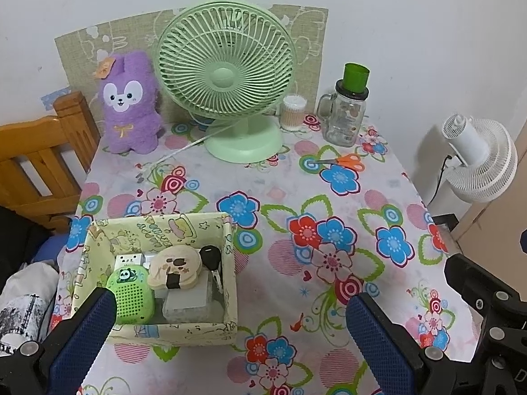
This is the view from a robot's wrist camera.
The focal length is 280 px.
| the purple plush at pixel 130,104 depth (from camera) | 50.8 cm. |
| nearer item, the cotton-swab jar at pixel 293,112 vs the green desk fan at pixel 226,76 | The green desk fan. |
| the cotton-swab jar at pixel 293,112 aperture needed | 6.3 cm. |
